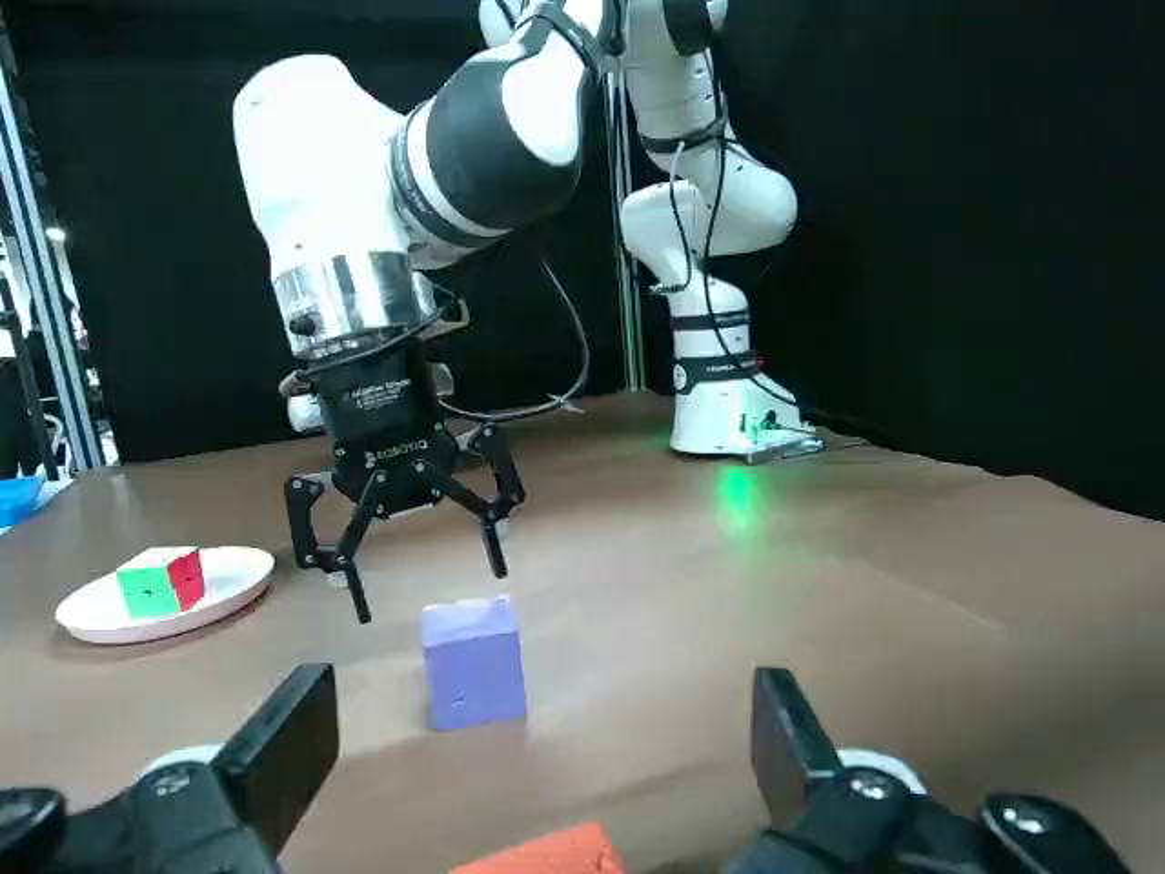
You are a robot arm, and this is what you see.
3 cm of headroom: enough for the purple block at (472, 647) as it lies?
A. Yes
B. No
B
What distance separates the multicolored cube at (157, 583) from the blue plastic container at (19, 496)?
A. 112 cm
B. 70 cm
B
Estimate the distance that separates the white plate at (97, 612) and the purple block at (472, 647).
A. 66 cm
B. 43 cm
B
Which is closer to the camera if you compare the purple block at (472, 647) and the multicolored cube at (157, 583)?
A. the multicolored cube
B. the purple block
B
